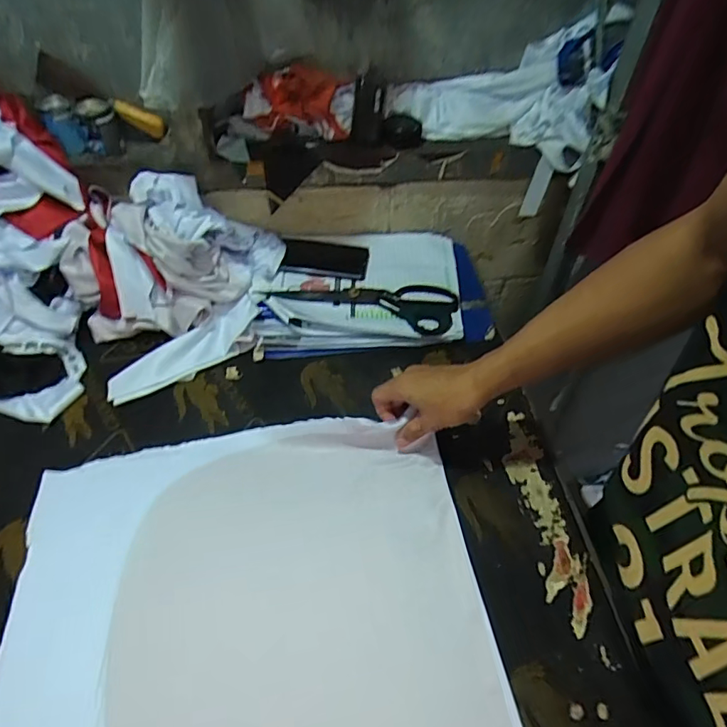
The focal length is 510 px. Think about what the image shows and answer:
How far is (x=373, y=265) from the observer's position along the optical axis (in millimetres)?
816

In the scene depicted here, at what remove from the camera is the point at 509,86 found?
767 millimetres

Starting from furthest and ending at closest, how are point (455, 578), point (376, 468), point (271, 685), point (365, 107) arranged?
1. point (365, 107)
2. point (376, 468)
3. point (455, 578)
4. point (271, 685)

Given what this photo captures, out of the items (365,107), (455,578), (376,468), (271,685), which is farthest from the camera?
(365,107)

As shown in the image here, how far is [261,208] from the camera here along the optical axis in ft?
2.737

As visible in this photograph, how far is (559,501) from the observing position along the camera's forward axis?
578 millimetres

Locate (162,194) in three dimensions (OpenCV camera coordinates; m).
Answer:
(-0.280, -0.235, 0.710)

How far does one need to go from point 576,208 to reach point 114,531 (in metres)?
0.778

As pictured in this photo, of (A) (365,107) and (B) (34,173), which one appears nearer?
(B) (34,173)

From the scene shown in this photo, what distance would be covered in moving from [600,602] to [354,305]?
477 mm

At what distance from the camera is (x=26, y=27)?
2.008 ft

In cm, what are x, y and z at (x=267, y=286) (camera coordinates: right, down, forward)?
(-14.5, -11.7, 77.3)

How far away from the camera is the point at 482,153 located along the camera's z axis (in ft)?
2.591

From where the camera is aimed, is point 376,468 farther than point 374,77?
No

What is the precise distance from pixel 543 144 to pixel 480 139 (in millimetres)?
97

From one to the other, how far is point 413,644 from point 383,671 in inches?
1.45

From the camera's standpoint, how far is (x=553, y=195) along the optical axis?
0.842m

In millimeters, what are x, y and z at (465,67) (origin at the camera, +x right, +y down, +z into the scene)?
(153, -444, 763)

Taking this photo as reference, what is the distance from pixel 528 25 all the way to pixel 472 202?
0.252 m

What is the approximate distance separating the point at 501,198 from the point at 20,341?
749 millimetres

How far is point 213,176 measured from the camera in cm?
77.2

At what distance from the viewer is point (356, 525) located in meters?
0.556

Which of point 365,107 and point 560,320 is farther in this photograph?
point 365,107
